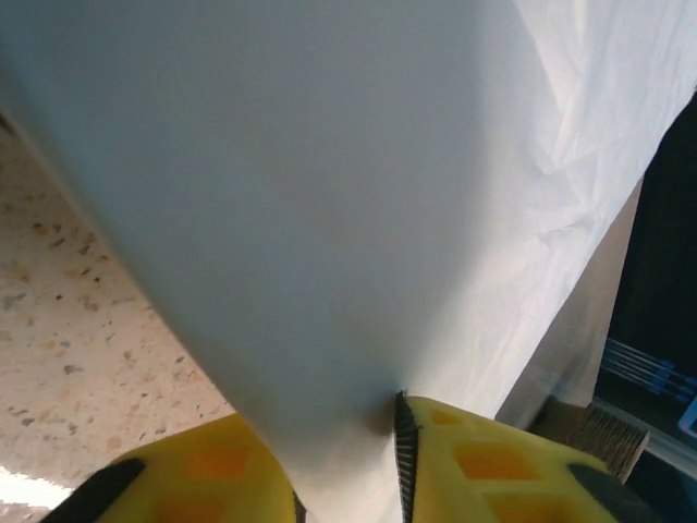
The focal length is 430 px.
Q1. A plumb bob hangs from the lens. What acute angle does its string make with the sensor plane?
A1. 39 degrees.

